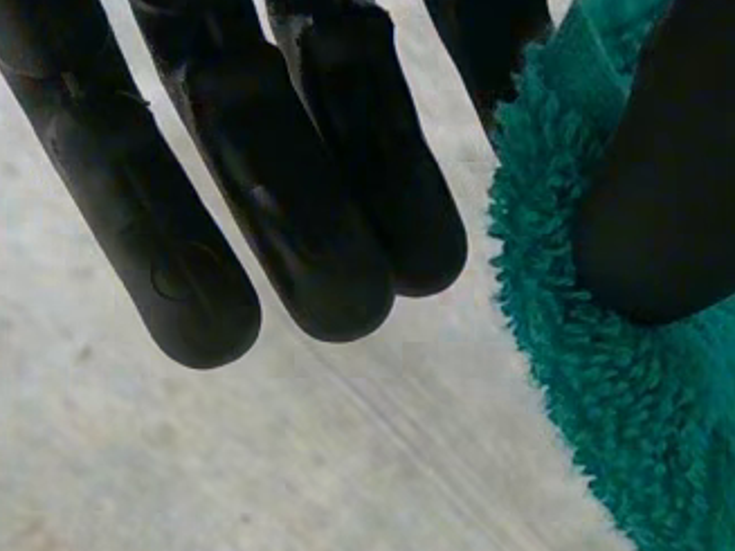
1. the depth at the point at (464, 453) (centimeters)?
That's 68.7 centimeters.
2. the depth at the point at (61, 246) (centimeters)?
Around 69.0 centimeters.
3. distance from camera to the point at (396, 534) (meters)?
Estimated at 0.661 meters.
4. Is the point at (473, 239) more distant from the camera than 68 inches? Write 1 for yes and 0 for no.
0
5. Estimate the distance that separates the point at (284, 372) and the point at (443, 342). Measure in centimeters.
Roughly 12.9 centimeters.
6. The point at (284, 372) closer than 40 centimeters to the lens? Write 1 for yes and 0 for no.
0
